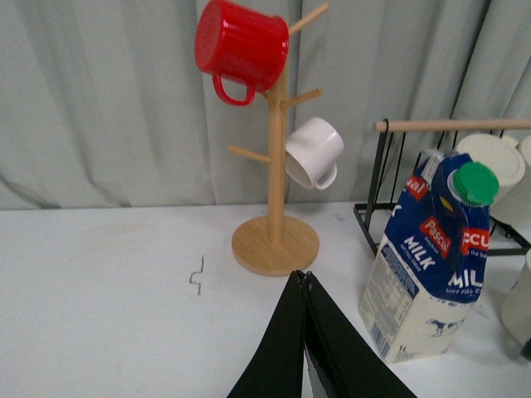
Please work out how wide the cup at [314, 148] is. (Unit: cm) Digits only.
Answer: 6.8
What distance separates the cup at [314, 148] from the camera in cm? Digits only.
Answer: 40.1
